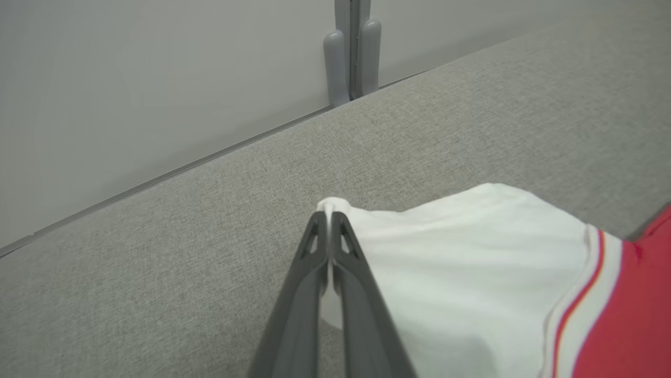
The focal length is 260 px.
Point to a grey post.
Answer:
[352,53]

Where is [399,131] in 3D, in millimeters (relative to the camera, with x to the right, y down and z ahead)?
(47, -51, 189)

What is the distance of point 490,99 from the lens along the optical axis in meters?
0.20

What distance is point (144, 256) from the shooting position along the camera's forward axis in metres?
0.16

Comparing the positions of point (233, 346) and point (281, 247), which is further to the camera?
point (281, 247)

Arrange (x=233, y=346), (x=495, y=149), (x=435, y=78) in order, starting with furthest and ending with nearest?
(x=435, y=78) → (x=495, y=149) → (x=233, y=346)

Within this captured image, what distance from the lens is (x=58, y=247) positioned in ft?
0.55

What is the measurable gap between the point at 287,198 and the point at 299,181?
0.050ft

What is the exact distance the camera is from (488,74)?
0.22 m

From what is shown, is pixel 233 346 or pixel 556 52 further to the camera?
pixel 556 52

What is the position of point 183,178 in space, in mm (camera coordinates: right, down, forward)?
(-113, -17, 189)

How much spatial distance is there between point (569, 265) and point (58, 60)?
20.59 inches

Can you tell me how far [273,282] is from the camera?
142 millimetres

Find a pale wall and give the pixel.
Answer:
[131, 79]

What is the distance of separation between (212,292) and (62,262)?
4.47 inches

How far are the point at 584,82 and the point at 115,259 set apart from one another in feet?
1.25

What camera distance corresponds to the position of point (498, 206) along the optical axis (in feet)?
0.51

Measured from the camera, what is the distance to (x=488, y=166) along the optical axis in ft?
0.55

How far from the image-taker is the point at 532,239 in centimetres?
14.4
